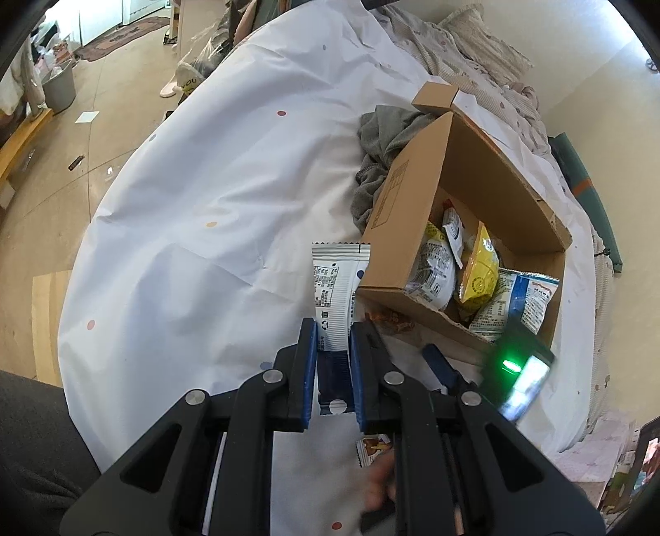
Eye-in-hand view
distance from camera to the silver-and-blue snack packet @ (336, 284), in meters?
Approximately 0.121 meters.
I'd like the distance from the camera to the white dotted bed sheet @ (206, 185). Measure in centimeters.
Depth: 22.1 centimeters.
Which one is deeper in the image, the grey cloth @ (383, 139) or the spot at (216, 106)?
Farther: the grey cloth @ (383, 139)
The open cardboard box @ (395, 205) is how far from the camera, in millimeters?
That's 213 millimeters.
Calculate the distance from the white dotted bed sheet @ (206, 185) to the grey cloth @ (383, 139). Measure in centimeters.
Roughly 21.3 centimeters in a straight line.
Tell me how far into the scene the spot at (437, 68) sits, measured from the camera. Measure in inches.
Somewhere near 23.3 inches.
